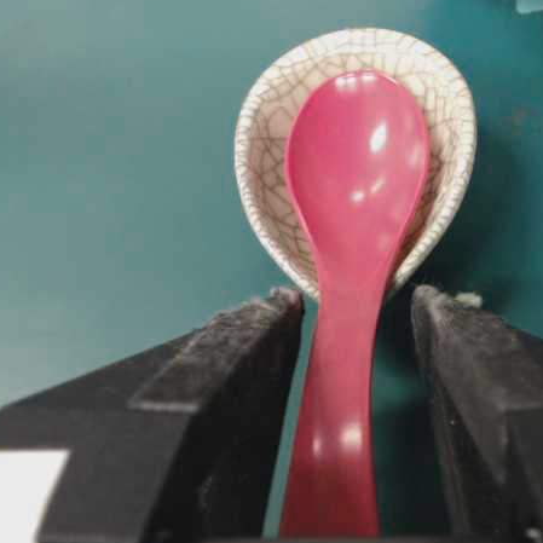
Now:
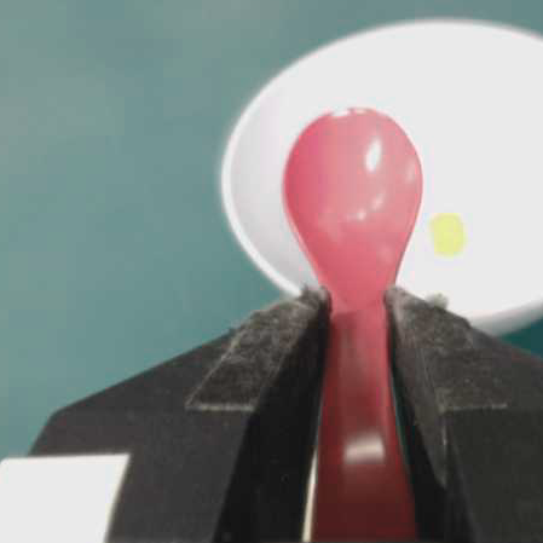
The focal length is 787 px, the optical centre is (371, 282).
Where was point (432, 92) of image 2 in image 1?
out of view
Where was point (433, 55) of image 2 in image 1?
out of view
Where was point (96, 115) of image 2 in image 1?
out of view
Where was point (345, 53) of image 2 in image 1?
out of view
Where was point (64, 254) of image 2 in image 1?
out of view
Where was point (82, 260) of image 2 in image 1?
out of view
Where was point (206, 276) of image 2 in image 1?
out of view
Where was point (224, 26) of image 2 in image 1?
out of view
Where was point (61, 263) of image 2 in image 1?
out of view
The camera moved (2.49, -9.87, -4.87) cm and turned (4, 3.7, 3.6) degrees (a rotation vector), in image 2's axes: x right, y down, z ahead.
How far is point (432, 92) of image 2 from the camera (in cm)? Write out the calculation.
Match in image 1: out of view, so can't triangulate
Estimated depth ≈ 34.2 cm
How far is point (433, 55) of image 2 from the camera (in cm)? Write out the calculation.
Match in image 1: out of view, so can't triangulate
Estimated depth ≈ 33.5 cm
